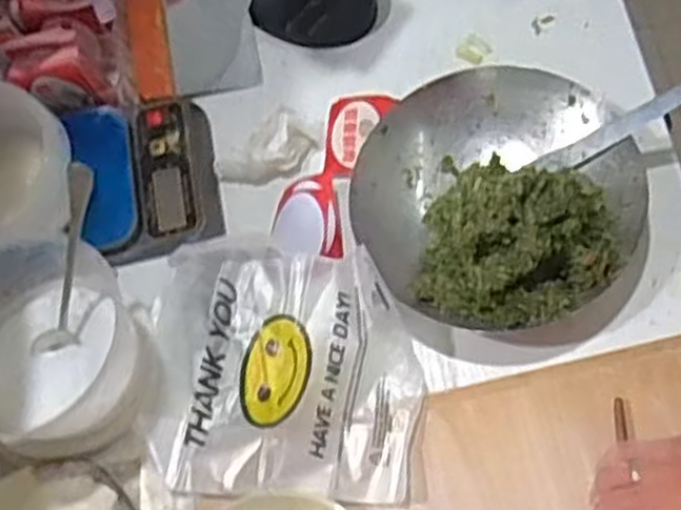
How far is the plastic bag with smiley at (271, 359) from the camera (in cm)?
61.8
